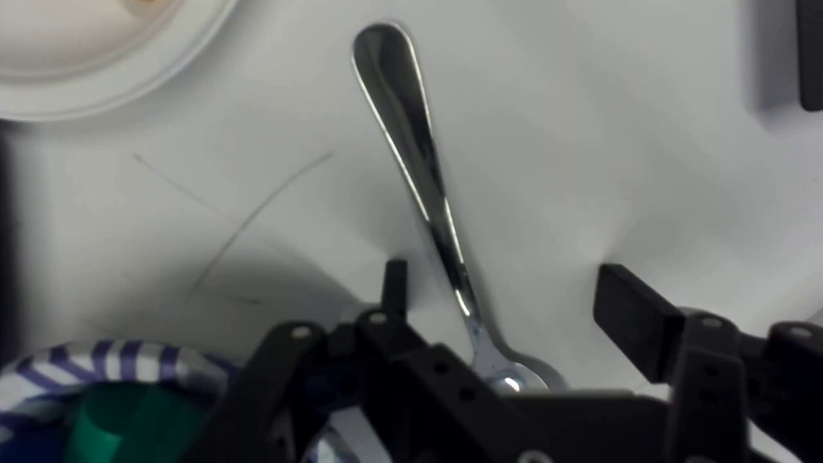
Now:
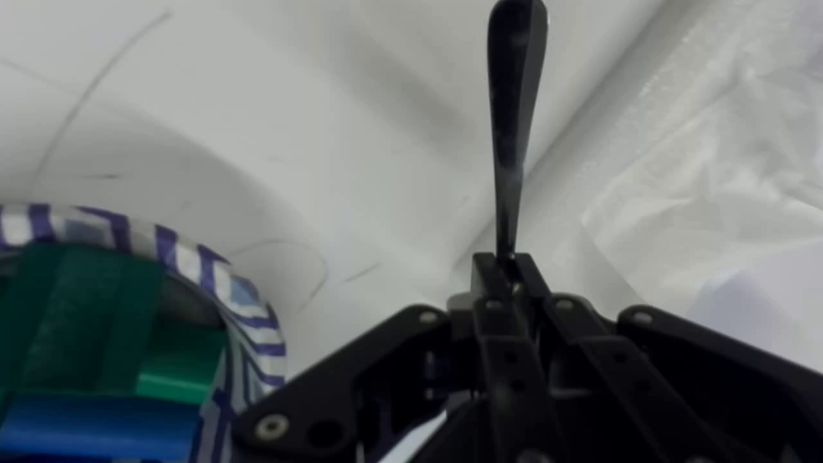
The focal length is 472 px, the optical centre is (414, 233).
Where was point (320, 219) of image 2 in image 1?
hidden
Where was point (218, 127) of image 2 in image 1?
[362, 267]
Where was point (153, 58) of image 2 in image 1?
[311, 194]
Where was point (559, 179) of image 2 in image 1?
hidden
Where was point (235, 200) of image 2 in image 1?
hidden
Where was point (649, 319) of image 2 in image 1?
on the gripper
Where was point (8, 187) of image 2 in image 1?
[166, 301]
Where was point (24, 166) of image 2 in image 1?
[182, 285]
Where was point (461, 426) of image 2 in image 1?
on the gripper
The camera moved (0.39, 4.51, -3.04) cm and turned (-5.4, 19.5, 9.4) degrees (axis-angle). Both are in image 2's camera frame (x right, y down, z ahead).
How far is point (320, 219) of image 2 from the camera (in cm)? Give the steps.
Match in image 1: hidden, so can't triangulate
Depth ≈ 20.9 cm
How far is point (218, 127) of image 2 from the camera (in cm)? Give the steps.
Match in image 1: (362, 267)
Lens distortion: small
Without the rotation = (362, 267) rotated by (5.4, -19.5, -9.4) degrees = (191, 246)
Disparity in y = 246 − 127 = 119 px
Pixels from centre = 246 − 233 = 13 px
Depth = (focal length × move down − pixels from centre × move ahead) ÷ disparity = (472 × 4.51 − 13 × (-3.04)) ÷ 119 = (2128.72 − (-39.52)) ÷ 119 = 2168.24 ÷ 119 = 18.2 cm
